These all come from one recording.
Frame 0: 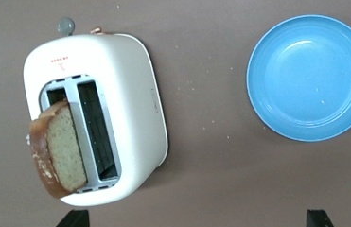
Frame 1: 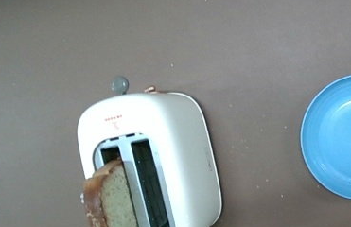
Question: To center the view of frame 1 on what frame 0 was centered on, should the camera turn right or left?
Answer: Right

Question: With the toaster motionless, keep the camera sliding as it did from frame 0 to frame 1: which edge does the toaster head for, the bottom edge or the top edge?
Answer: The bottom edge

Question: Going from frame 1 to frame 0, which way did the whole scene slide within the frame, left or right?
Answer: Left

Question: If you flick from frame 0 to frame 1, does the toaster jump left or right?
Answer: Right

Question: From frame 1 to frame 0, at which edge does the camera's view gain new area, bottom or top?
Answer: Bottom

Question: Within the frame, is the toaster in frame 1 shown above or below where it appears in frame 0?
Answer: Below

